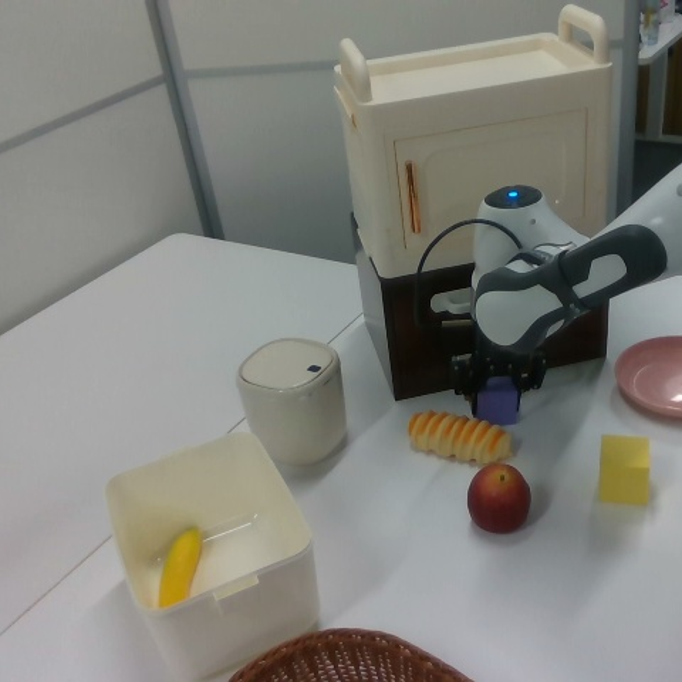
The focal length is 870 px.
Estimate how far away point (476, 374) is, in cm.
121.4
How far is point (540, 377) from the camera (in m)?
1.210
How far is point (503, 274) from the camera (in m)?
0.953
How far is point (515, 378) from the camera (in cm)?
120.0
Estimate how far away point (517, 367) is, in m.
1.195
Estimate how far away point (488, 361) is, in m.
1.182
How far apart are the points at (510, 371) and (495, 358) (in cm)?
4.9
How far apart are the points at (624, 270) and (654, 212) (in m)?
0.062
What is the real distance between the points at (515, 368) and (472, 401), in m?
0.088
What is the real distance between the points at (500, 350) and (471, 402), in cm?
12.7
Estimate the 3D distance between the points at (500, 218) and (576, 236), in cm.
9.0
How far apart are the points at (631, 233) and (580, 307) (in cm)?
10.2
